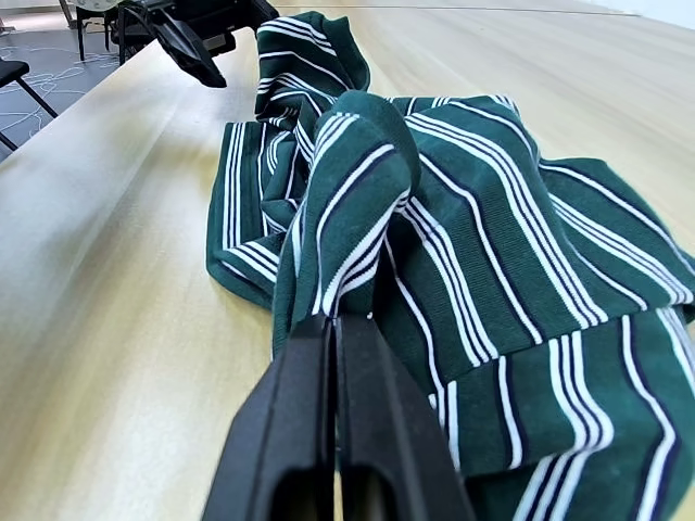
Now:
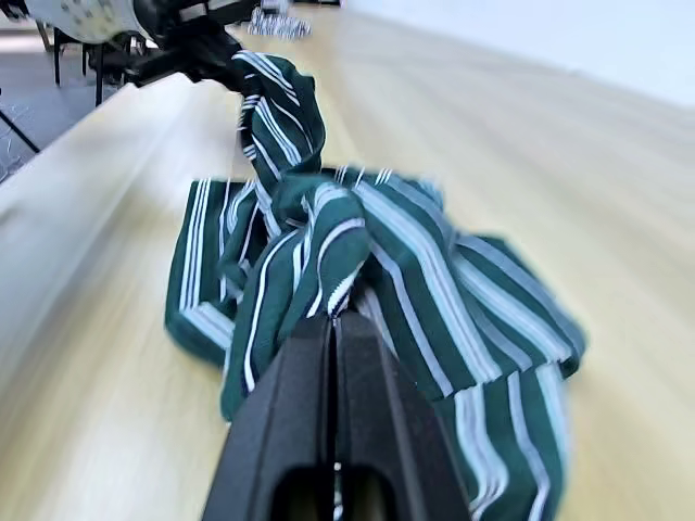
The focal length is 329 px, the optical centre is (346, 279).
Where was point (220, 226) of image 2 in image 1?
[259, 168]
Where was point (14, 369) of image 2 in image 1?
[51, 313]
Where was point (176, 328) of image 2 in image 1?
[219, 270]
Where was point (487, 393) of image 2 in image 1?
[587, 339]
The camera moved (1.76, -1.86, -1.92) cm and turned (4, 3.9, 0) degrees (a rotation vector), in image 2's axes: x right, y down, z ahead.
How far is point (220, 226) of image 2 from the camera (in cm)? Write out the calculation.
Match in image 1: (259, 168)
Lens distortion: small
Corrected for the turn = (259, 168) rotated by (-4, -3.9, 0) degrees = (237, 191)
Disparity in y = 191 − 226 = -35 px
Pixels from centre = 191 − 279 = -88 px
Depth = (focal length × move down − pixels from centre × move ahead) / disparity = (329 × (-1.86) − (-88) × (-1.92)) / (-35) = (-611.94 − 168.96) / (-35) = -780.9 / (-35) = 22.3 cm
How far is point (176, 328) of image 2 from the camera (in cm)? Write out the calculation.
Match in image 1: (219, 270)
Lens distortion: small
Corrected for the turn = (219, 270) rotated by (-4, -3.9, 0) degrees = (192, 293)
Disparity in y = 293 − 328 = -35 px
Pixels from centre = 293 − 279 = 14 px
Depth = (focal length × move down − pixels from centre × move ahead) / disparity = (329 × (-1.86) − 14 × (-1.92)) / (-35) = (-611.94 − (-26.88)) / (-35) = -585.06 / (-35) = 16.7 cm
